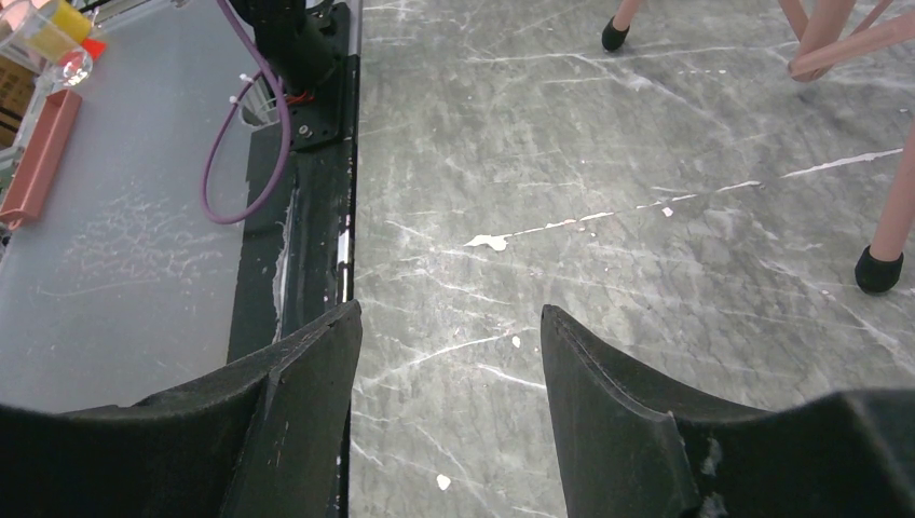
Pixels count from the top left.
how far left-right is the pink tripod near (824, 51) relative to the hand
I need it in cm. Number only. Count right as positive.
+21.2
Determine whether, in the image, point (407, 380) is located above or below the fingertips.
below
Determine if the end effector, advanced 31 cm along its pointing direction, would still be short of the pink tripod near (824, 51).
no
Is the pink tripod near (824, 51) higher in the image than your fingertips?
yes
